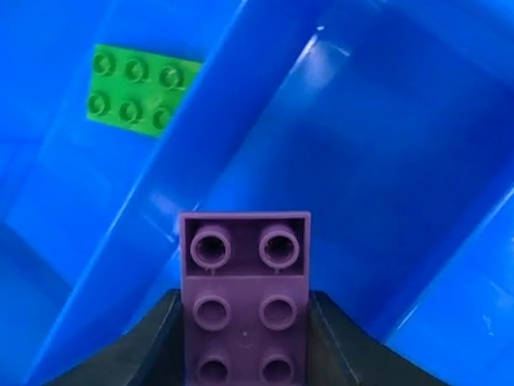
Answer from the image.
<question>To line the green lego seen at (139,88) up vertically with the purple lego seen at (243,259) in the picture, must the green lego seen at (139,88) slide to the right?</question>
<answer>yes</answer>
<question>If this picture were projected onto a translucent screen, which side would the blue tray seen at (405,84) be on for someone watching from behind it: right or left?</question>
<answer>left</answer>
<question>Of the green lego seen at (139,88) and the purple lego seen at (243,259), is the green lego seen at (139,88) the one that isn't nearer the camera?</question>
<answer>yes</answer>
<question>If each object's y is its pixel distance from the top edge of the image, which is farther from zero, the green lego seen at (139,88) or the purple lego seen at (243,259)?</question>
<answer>the purple lego</answer>
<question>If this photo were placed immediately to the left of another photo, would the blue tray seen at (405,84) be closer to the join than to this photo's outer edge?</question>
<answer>yes</answer>
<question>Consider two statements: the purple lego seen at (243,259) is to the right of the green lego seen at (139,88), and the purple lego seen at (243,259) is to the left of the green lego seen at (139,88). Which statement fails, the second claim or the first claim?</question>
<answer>the second claim</answer>
